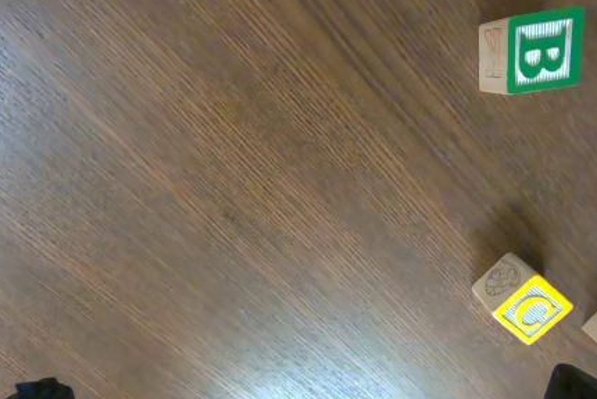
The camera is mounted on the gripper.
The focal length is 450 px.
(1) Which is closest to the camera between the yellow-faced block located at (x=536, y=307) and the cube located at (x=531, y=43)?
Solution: cube
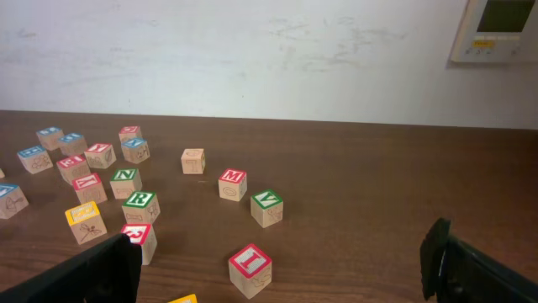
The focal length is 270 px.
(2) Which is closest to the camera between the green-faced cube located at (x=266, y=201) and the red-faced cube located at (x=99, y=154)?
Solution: green-faced cube
